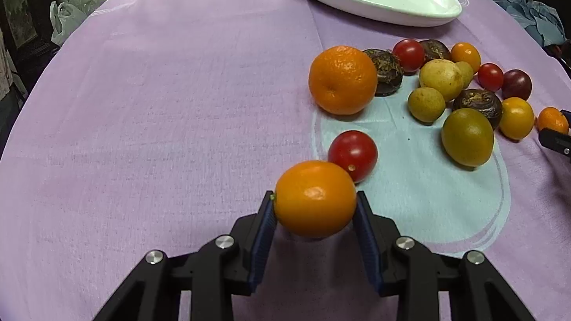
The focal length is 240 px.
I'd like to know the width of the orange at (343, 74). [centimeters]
About 4.4 cm
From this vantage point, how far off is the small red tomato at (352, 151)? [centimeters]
About 12.1 cm
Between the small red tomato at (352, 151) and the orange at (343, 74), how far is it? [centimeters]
About 4.8 cm
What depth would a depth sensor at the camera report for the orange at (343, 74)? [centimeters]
About 14.0 cm
